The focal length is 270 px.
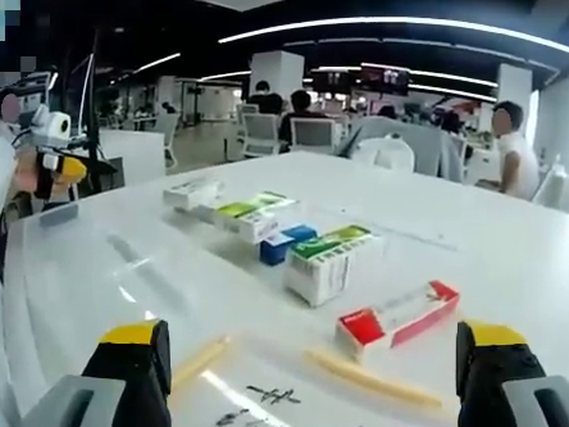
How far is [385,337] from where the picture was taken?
8.22 inches

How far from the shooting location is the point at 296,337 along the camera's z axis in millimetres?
238

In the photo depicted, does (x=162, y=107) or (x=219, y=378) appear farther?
(x=162, y=107)

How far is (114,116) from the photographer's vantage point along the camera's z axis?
14.163ft

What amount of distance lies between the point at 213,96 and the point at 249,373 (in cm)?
525.1

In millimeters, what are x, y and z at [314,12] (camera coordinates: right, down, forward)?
(402, -3160, 3416)

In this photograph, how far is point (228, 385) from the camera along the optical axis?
16.9 centimetres

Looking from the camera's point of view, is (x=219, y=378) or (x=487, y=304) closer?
(x=219, y=378)

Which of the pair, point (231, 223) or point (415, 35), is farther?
point (415, 35)

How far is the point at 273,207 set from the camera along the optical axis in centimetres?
38.5

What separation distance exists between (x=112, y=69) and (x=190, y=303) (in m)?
5.760

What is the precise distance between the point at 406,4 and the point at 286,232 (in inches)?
160.30

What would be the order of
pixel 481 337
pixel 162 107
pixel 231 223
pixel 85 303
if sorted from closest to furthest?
pixel 481 337
pixel 85 303
pixel 231 223
pixel 162 107

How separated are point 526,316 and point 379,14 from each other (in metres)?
4.485

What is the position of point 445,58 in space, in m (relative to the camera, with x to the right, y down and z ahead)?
(3.102, -3.060, 4.028)

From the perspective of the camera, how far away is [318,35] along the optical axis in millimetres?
4371

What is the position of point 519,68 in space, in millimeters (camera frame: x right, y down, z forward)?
(4536, -2841, 3238)

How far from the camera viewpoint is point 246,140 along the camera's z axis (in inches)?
123.98

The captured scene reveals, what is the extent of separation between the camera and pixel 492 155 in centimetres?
231.9

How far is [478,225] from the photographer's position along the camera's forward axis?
1.633ft

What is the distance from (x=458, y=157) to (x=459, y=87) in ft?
14.984

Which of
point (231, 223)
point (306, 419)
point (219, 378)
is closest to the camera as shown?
point (306, 419)

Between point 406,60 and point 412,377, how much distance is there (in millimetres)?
5616
